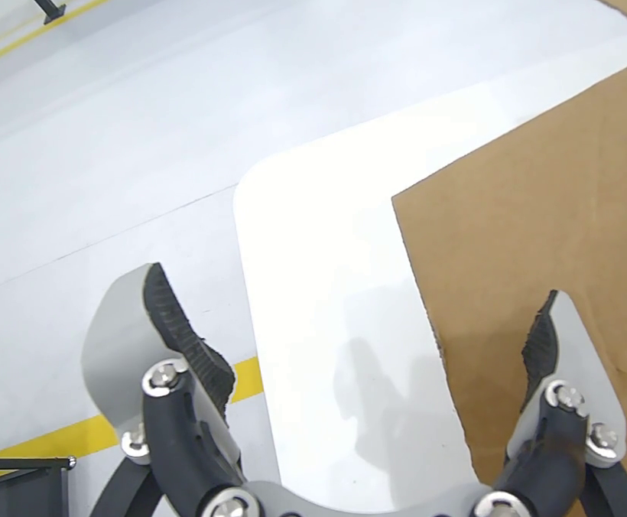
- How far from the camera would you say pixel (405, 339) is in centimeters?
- 25.6 centimeters.
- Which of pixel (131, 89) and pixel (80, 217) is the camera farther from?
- Pixel (131, 89).
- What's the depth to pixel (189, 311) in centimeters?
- 107.9 centimeters.
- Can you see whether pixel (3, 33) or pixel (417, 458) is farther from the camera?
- Pixel (3, 33).
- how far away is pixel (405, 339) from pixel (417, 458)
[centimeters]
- 7.8 centimeters.
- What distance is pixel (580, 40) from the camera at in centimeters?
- 114.0 centimeters.
